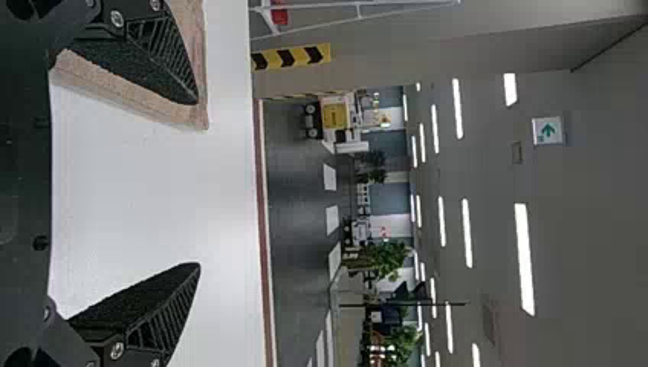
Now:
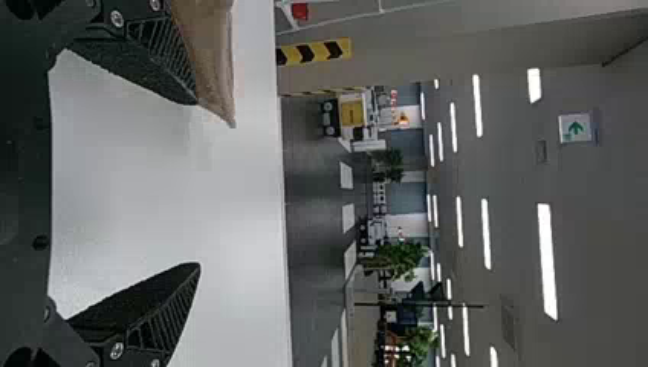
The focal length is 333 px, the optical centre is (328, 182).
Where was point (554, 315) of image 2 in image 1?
[531, 311]
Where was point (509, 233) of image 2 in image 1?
[489, 232]
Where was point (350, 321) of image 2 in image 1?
[336, 322]
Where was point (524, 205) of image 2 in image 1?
[503, 205]
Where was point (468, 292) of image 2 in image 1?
[450, 291]
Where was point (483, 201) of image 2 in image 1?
[464, 201]
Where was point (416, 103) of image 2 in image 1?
[398, 104]
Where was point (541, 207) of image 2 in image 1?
[518, 206]
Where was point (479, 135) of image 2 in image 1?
[459, 136]
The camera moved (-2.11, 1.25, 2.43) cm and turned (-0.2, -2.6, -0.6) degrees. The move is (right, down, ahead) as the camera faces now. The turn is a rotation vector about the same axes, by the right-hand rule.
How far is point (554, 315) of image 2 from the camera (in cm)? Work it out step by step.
In image 1: (531, 311)
Lens distortion: small
Corrected for the turn = (531, 311) rotated by (0.2, 2.6, 0.6) degrees = (551, 316)
Parallax in x = 551 - 554 = -3 px, too small to triangulate
Depth ~ 357.4 cm
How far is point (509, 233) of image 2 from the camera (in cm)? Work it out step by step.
In image 1: (489, 232)
Lens distortion: small
Corrected for the turn = (489, 232) rotated by (0.2, 2.6, 0.6) degrees = (507, 234)
Parallax in x = 507 - 509 = -2 px, too small to triangulate
Depth ~ 489.0 cm
